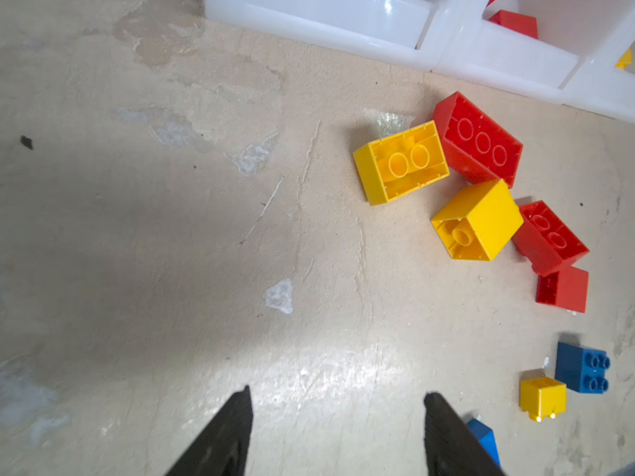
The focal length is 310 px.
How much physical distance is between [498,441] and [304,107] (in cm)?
25.4

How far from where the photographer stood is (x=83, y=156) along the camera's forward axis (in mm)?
141

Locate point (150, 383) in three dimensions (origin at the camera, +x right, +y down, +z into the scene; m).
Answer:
(-0.076, 0.062, 0.146)

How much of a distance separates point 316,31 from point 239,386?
0.543 feet

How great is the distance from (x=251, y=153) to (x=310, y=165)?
0.032 metres

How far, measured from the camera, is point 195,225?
15.4 centimetres

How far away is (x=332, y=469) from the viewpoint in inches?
6.80

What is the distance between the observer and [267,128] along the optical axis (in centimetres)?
16.7

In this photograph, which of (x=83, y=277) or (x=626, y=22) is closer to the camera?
(x=83, y=277)

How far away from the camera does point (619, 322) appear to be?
0.268 m

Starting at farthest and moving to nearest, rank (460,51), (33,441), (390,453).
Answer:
(390,453) > (460,51) > (33,441)

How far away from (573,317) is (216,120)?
308mm

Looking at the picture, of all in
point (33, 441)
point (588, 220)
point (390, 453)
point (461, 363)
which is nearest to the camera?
point (33, 441)

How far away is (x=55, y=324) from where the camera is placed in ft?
0.446

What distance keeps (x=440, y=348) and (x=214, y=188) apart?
16.7 centimetres

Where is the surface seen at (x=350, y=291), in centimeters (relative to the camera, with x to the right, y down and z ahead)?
(2.0, 2.9, 18.0)

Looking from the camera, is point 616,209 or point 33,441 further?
point 616,209

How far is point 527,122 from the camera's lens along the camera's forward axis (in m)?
0.234

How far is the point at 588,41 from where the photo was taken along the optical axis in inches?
7.28

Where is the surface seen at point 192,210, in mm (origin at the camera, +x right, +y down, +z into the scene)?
(-60, -12, 154)

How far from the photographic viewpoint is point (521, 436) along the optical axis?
0.222 m

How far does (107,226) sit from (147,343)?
5.2cm
